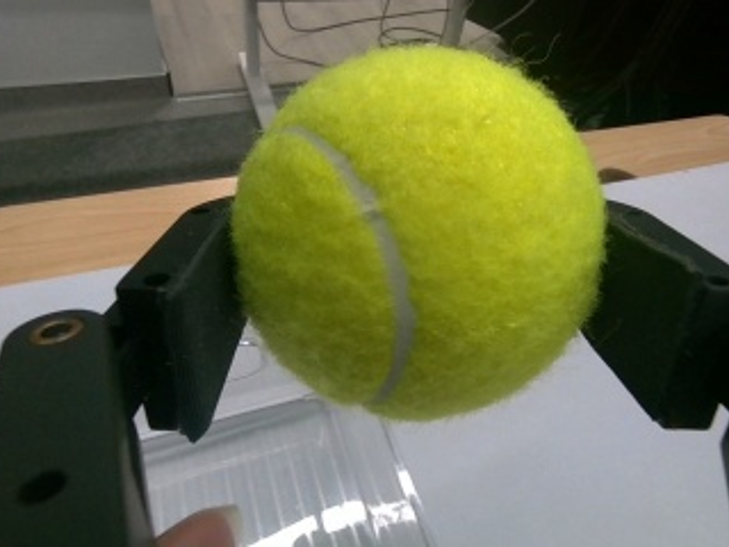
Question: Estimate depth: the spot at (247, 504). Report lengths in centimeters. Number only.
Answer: 22.9

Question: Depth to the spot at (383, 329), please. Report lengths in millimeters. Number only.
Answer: 80

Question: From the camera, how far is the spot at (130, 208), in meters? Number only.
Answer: 0.384

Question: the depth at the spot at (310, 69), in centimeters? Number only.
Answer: 185.1

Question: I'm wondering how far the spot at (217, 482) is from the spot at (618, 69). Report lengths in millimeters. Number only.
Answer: 1738

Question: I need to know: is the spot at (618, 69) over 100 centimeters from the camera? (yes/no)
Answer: Yes

